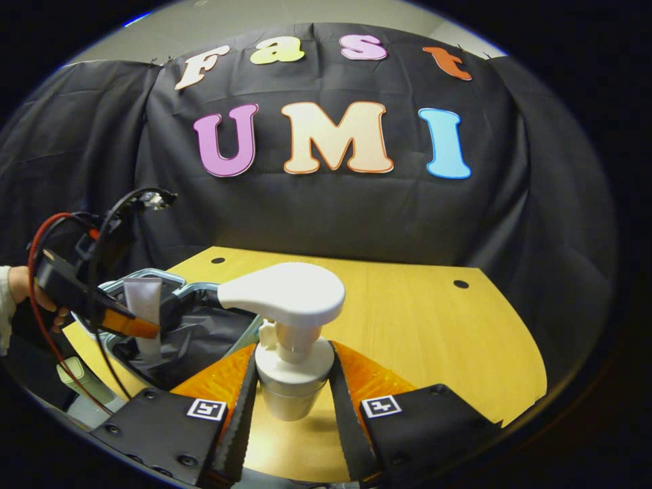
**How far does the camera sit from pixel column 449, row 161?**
62.6 centimeters

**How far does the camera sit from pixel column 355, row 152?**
66.0 centimeters

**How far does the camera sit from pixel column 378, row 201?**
70.5 centimeters

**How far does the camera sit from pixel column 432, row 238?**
72.1 centimeters

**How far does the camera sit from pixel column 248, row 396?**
7.4 centimeters

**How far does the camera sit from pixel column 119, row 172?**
57.9 centimeters

